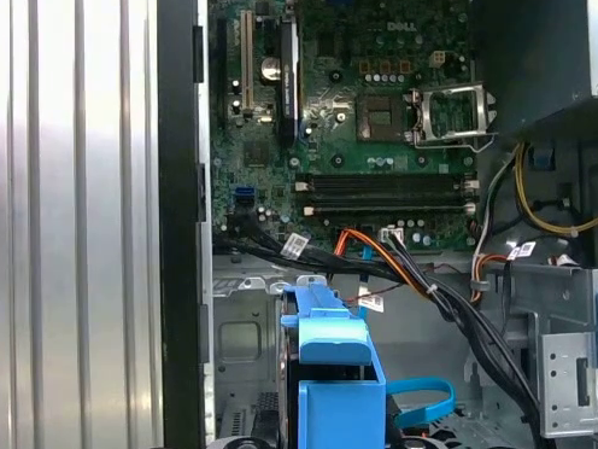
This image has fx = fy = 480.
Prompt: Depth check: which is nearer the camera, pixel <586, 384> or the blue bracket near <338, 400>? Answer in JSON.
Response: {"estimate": "blue bracket near <338, 400>"}

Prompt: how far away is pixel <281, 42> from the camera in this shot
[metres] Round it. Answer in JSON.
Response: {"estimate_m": 0.35}

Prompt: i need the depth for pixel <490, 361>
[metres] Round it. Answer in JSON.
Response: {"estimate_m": 0.32}

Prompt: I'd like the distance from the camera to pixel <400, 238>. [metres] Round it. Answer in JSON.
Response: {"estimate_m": 0.40}

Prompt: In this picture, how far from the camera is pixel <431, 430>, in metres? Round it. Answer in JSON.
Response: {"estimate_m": 0.40}

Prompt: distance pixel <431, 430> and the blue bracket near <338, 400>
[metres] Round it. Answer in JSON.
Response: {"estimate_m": 0.34}

